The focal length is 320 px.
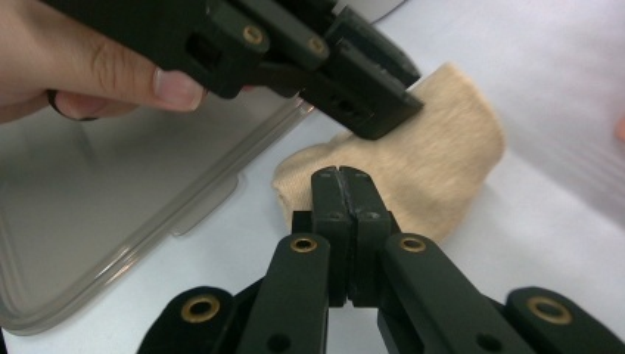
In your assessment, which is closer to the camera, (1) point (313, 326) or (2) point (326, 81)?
(1) point (313, 326)

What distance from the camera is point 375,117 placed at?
106mm

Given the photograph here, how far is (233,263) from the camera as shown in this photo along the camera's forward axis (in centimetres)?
14.9

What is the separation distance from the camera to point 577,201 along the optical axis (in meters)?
0.126

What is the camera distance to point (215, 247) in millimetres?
154

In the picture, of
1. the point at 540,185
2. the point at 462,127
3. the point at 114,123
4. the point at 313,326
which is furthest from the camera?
the point at 114,123

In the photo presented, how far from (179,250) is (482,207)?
0.463ft

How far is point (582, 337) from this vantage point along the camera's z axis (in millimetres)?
46

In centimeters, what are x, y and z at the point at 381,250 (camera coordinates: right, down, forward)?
(1.5, 1.6, 7.1)

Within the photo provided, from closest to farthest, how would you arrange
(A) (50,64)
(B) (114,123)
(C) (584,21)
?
1. (A) (50,64)
2. (C) (584,21)
3. (B) (114,123)

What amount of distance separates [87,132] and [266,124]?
12.2 cm

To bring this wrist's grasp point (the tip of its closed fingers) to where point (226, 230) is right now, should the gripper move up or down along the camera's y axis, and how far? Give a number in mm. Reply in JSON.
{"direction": "down", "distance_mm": 20}

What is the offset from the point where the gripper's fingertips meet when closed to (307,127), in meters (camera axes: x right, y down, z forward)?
(-0.011, -0.032, 0.057)

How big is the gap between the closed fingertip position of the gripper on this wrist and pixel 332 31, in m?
0.060

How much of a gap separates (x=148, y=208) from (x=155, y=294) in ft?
0.145

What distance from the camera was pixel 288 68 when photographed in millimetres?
92

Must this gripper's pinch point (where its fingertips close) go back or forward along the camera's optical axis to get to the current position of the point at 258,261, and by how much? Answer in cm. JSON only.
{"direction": "forward", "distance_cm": 3.4}

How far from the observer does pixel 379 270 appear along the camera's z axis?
0.234ft

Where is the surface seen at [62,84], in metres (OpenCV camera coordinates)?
(-0.073, -0.027, 0.093)

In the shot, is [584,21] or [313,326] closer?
[313,326]

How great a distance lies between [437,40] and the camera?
173 millimetres

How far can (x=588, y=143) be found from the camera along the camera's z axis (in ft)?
0.438

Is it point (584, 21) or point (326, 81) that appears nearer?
point (326, 81)

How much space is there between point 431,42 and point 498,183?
0.086 m

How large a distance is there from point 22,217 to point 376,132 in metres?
0.210

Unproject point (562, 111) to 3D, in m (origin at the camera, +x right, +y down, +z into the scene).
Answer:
(0.112, -0.029, 0.142)

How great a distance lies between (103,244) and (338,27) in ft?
0.512
